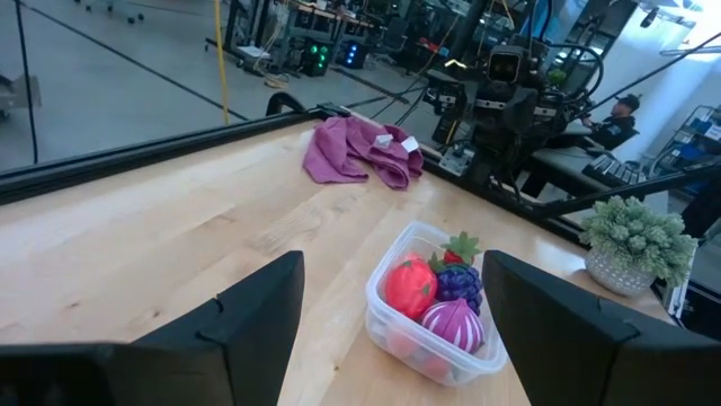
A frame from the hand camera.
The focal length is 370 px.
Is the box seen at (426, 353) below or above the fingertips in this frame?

below

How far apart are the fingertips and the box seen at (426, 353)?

~19.7 centimetres

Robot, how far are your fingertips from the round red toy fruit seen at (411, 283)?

~23.1 centimetres

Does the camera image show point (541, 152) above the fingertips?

yes

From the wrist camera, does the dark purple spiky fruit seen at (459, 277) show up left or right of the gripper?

right

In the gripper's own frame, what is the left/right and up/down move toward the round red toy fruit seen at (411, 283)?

right by 3.3 centimetres / down by 12.4 centimetres

